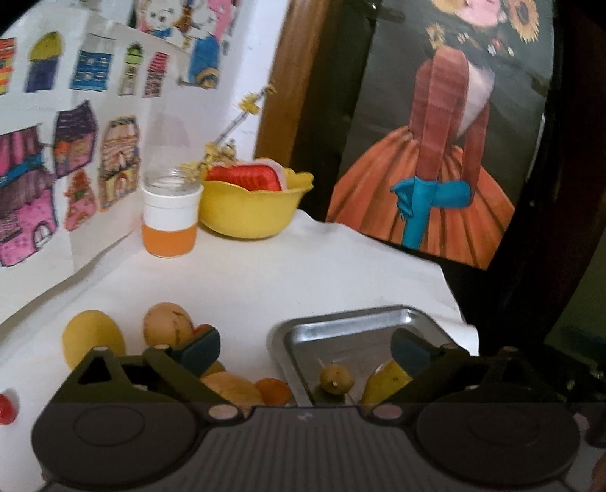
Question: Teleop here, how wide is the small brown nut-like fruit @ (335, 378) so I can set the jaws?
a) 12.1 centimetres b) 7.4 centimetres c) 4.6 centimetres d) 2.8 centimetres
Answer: d)

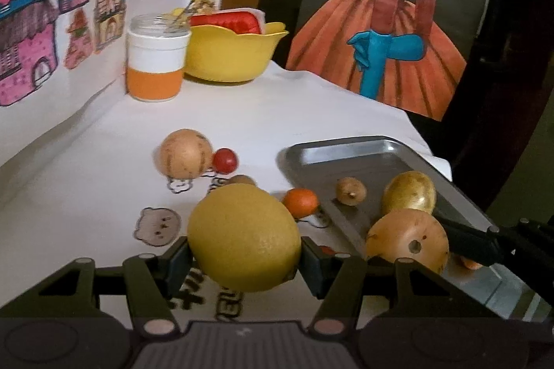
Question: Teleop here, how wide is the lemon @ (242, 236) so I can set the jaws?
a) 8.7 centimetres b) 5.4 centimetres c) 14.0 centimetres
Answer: b)

